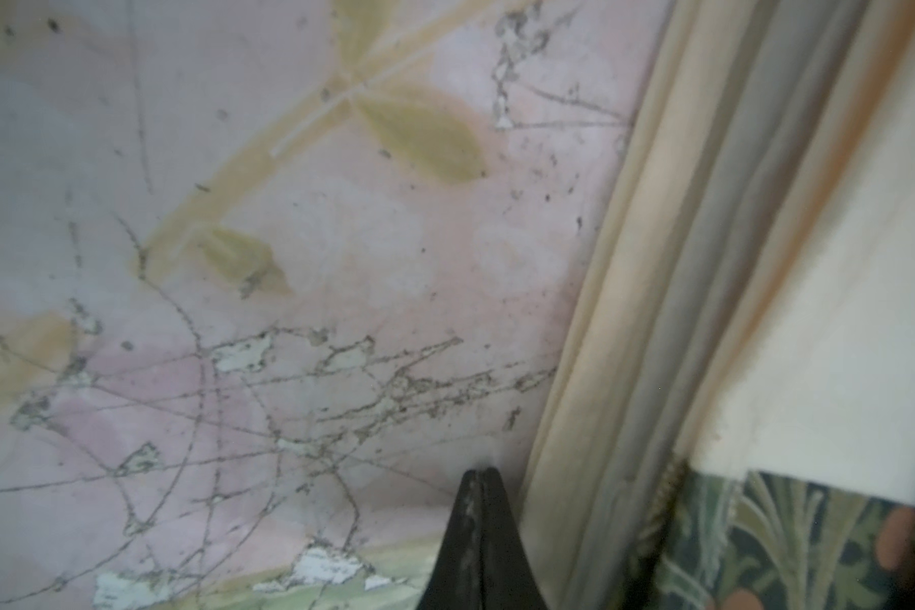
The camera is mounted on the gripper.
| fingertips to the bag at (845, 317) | right: 74mm, up: 53mm, back: 2mm |
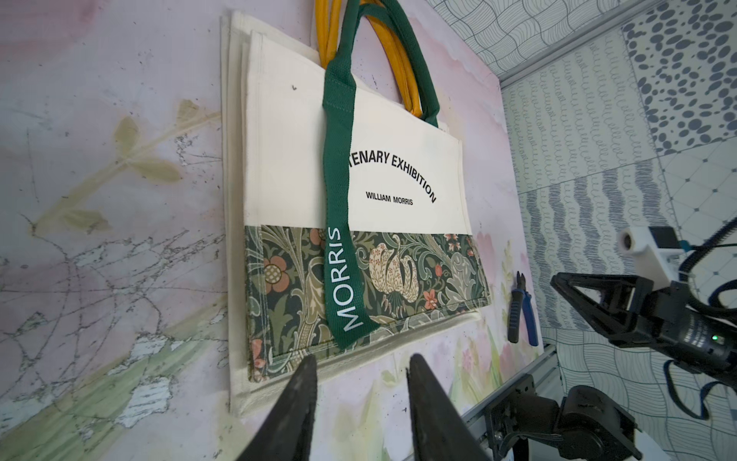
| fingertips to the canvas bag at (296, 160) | left: 59mm, up: 32mm, forward: 164mm |
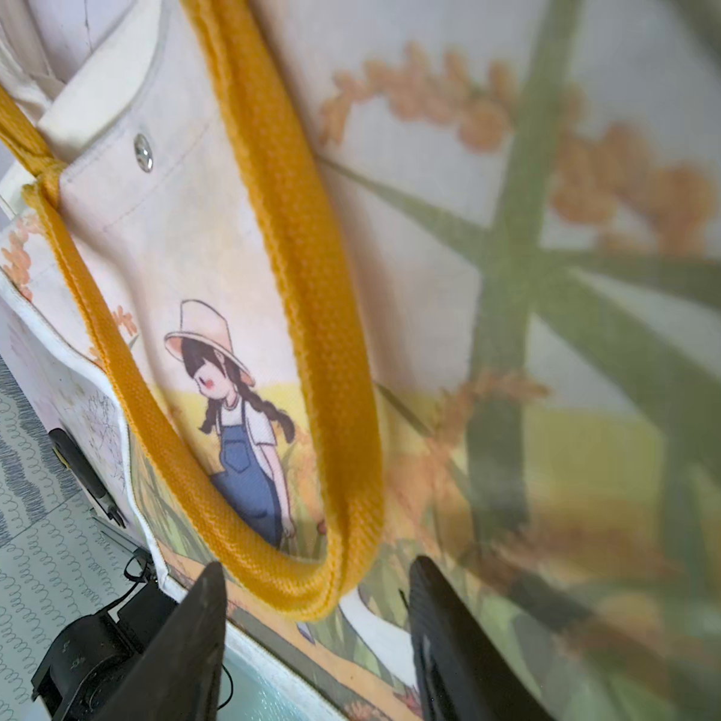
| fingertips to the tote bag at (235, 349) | left: 28mm, up: 27mm, forward: 61mm |
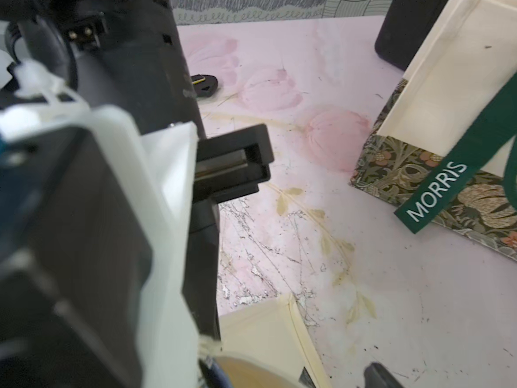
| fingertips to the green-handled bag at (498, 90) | right: 215mm, up: 61mm, forward: 218mm |
